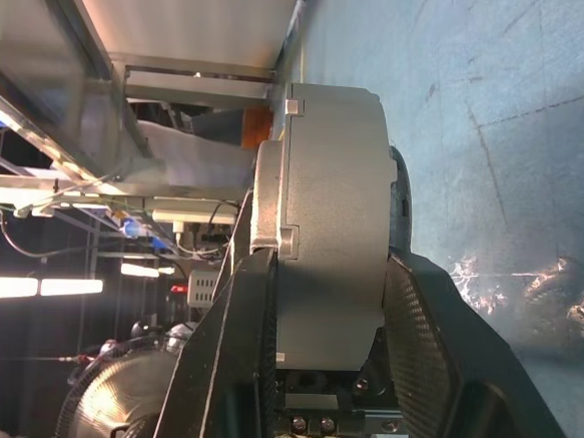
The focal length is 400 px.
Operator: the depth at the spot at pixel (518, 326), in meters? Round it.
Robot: About 0.17 m
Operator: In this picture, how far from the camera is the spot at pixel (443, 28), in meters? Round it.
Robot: About 0.26 m
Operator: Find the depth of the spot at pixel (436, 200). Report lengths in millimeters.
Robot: About 248 mm
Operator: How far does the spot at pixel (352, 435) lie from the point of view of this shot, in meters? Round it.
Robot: About 0.12 m
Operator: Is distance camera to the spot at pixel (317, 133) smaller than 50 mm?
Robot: No
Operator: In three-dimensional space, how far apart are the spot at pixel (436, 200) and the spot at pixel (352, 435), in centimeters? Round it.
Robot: About 17 cm
